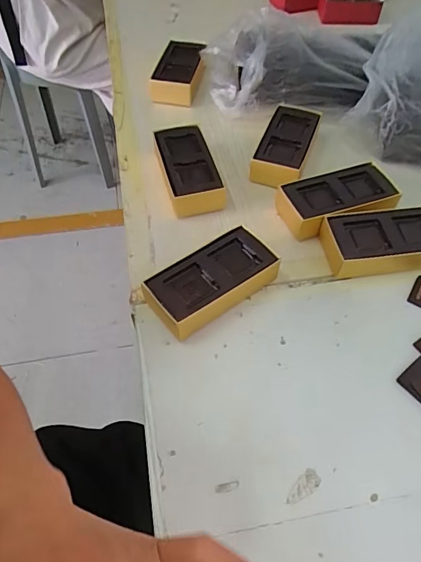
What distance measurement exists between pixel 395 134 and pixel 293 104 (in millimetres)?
134

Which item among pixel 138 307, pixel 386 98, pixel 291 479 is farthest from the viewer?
pixel 386 98

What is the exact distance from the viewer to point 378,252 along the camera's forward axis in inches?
15.43

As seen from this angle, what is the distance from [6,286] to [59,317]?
0.769 feet

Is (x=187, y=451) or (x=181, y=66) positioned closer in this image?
(x=187, y=451)

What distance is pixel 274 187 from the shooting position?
47.6cm

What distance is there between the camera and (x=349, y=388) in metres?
0.344

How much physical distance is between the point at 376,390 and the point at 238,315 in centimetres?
12.9

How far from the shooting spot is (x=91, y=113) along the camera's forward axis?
5.266ft

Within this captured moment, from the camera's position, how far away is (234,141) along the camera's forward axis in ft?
1.793

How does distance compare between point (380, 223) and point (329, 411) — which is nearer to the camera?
point (329, 411)

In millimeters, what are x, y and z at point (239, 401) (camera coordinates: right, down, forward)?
(23, 95, 336)

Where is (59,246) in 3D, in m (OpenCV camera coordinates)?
(-0.511, -0.115, 1.431)

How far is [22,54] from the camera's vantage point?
1168mm

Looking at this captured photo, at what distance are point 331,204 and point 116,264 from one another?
1.028 meters

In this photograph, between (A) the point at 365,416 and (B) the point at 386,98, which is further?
(B) the point at 386,98

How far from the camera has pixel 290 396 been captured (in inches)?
13.37

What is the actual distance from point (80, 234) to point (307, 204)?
3.794ft

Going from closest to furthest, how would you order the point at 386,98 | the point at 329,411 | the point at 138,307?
the point at 329,411
the point at 138,307
the point at 386,98

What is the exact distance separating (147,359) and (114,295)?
3.256 ft

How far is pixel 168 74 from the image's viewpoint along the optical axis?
59.2 centimetres

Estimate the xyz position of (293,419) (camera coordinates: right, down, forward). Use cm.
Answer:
(6.4, 10.7, 32.9)

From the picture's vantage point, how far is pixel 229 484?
0.987 feet
